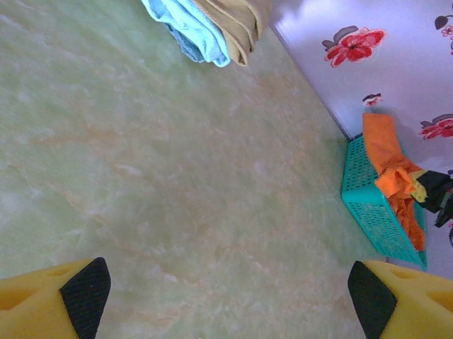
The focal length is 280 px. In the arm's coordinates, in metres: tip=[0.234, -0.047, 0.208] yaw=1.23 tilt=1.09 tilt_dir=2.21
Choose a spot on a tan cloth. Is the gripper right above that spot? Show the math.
Tan cloth: pixel (241, 19)
Spot straight below the gripper: (55, 255)
Gap right in the picture ≈ 0.115 m
Gap up in the picture ≈ 0.262 m
Picture right, in the arm's axes = (cos(yaw), sin(yaw)) = (cos(1.23), sin(1.23)) = (0.334, 0.942)
Picture up, in the arm's axes = (-sin(yaw), cos(yaw)) = (-0.942, 0.334)
Move = gap right * picture right + gap up * picture up = 0.115 * (0.334, 0.942) + 0.262 * (-0.942, 0.334) = (-0.208, 0.196) m
New position = tip + move = (0.234, -0.047) + (-0.208, 0.196) = (0.026, 0.149) m
Distance to move = sqrt((-0.208)^2 + 0.196^2) = 0.286 m
Lined up (within 0.02 m)? 0.286 >= 0.02, so no
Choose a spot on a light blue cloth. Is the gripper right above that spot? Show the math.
Light blue cloth: pixel (202, 42)
Spot straight below the gripper: (55, 255)
Gap right in the picture ≈ 0.101 m
Gap up in the picture ≈ 0.253 m
Picture right, in the arm's axes = (cos(yaw), sin(yaw)) = (cos(1.23), sin(1.23)) = (0.334, 0.942)
Picture up, in the arm's axes = (-sin(yaw), cos(yaw)) = (-0.942, 0.334)
Move = gap right * picture right + gap up * picture up = 0.101 * (0.334, 0.942) + 0.253 * (-0.942, 0.334) = (-0.205, 0.180) m
New position = tip + move = (0.234, -0.047) + (-0.205, 0.180) = (0.029, 0.133) m
Distance to move = sqrt((-0.205)^2 + 0.180^2) = 0.273 m
Lined up (within 0.02 m)? 0.273 >= 0.02, so no
